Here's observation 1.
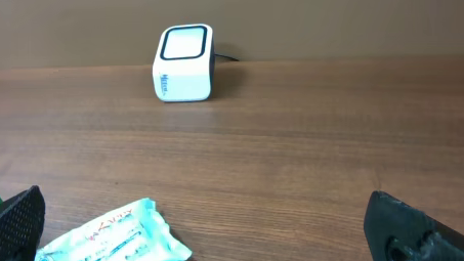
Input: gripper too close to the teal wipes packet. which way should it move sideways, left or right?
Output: right
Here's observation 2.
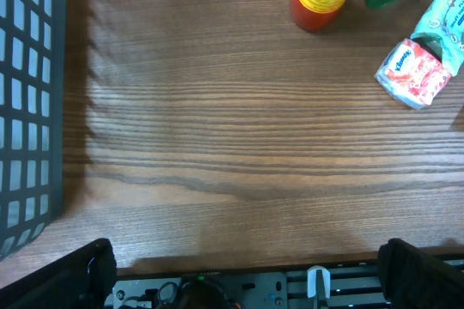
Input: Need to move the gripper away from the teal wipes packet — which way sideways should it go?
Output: left
